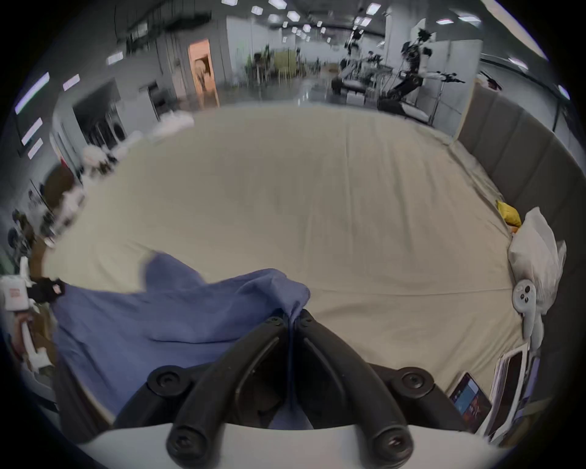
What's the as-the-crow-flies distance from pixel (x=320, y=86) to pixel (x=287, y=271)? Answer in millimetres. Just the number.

5136

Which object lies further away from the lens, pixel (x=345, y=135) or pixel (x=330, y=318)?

pixel (x=345, y=135)

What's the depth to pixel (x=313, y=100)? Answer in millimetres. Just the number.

2479

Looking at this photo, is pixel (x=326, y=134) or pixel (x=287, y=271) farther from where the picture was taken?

pixel (x=326, y=134)

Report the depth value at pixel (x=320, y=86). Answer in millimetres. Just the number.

3417

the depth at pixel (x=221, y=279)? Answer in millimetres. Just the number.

197

